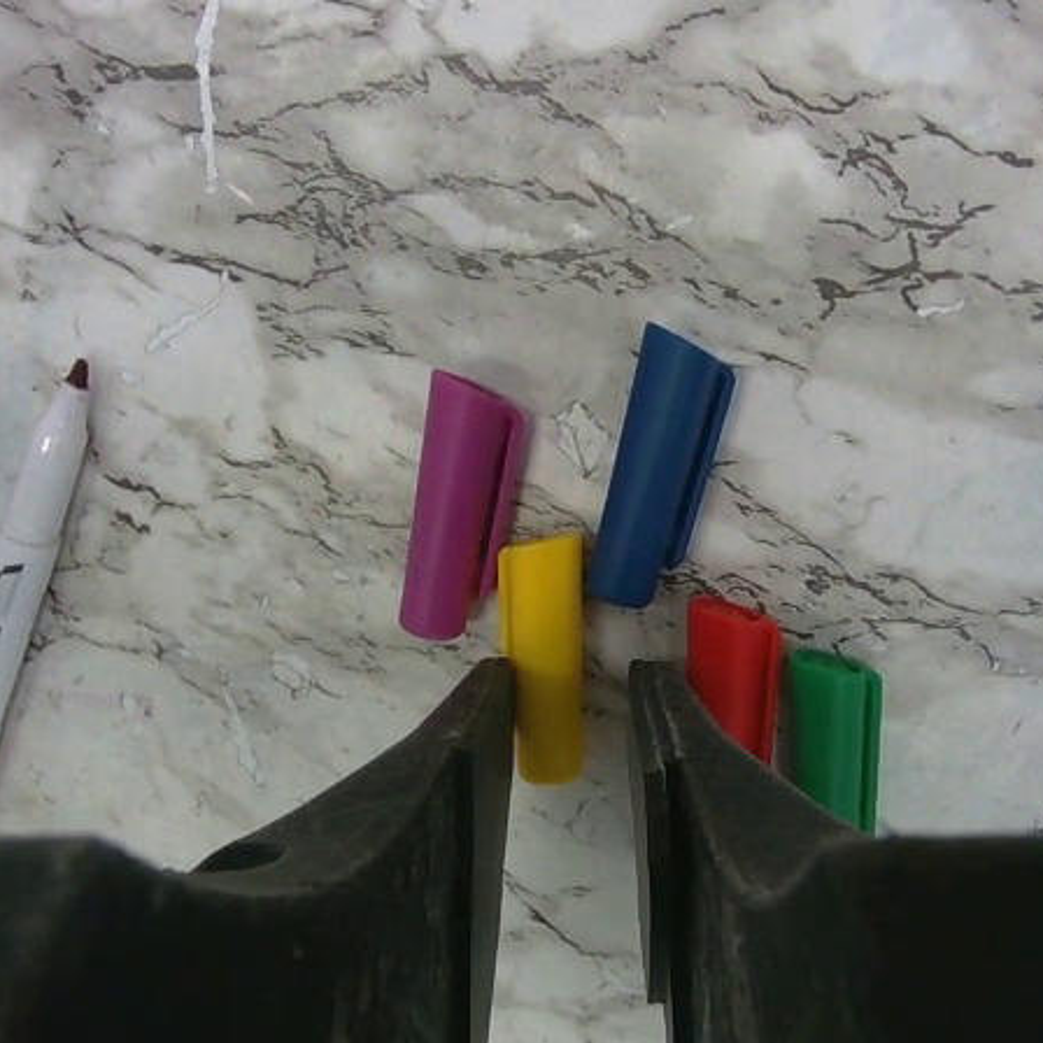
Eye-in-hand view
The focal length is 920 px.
### Is the pixel column number of the red cap at (732, 639) lower than that of the image's centre column?
no

### If the camera had to dodge the green cap at (834, 715), which way should it dodge, left or right?
left

